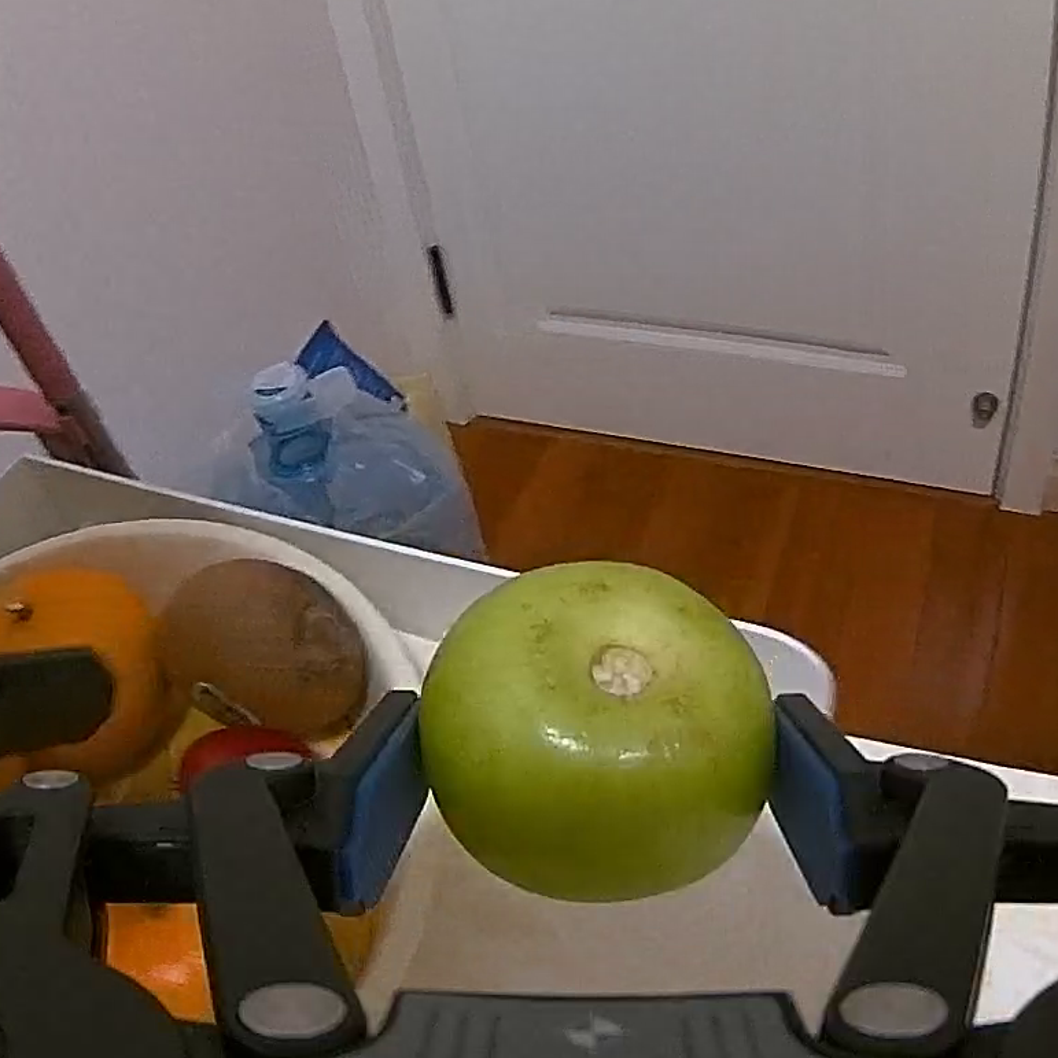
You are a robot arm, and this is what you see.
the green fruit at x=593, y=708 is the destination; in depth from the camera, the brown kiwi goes closer
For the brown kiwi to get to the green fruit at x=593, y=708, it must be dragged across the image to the right.
